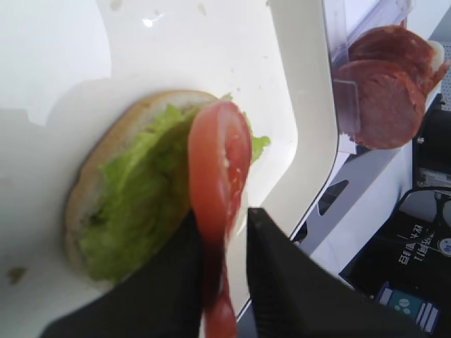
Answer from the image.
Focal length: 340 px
Q1. Is the gap between the fingertips and the tomato slice seen at (218, 170) smaller than 0.74 inches?
A1. No.

